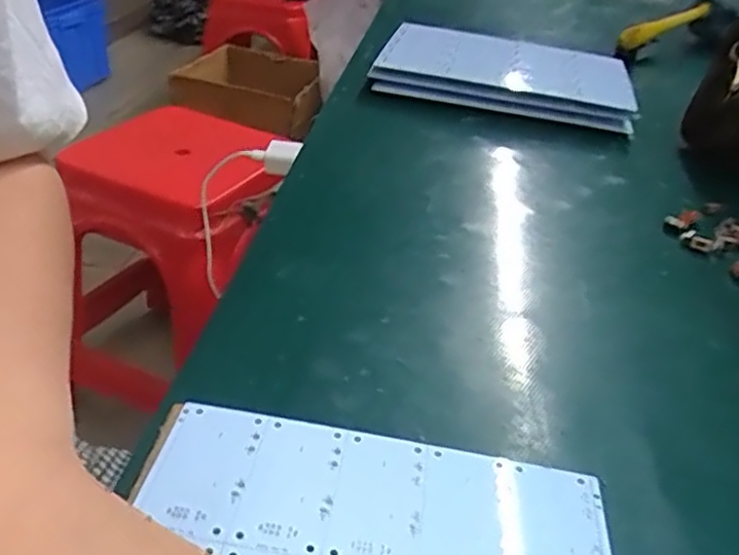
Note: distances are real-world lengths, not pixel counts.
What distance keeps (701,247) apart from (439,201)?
17.9cm

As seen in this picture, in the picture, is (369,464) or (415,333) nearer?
(369,464)

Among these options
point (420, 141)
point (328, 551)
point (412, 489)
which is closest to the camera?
point (328, 551)

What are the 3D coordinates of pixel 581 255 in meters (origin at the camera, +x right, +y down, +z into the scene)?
(0.140, -0.015, 0.465)

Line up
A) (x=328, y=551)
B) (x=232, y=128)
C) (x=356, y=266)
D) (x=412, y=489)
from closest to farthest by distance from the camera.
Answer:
1. (x=328, y=551)
2. (x=412, y=489)
3. (x=356, y=266)
4. (x=232, y=128)

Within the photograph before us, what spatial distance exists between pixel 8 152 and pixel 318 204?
0.761ft

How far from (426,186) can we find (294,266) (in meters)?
0.148

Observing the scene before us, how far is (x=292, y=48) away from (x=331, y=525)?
1.792 m

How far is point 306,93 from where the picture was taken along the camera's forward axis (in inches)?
63.32

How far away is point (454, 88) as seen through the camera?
2.115 ft

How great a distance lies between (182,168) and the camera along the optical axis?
1.056m

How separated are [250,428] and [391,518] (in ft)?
0.220

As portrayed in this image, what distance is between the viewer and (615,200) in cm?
52.4

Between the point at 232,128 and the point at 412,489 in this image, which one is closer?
the point at 412,489

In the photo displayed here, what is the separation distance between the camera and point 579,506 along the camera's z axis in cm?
26.3

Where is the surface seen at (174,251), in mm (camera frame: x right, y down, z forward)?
(-264, -35, 948)

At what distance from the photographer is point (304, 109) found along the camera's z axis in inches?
62.48

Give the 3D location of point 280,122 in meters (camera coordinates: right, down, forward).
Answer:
(-0.202, -0.349, 1.579)

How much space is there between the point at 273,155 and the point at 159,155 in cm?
48.2

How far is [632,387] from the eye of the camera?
36.3cm

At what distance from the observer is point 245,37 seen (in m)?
1.951

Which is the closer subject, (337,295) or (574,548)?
(574,548)

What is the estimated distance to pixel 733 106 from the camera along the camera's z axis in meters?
0.544
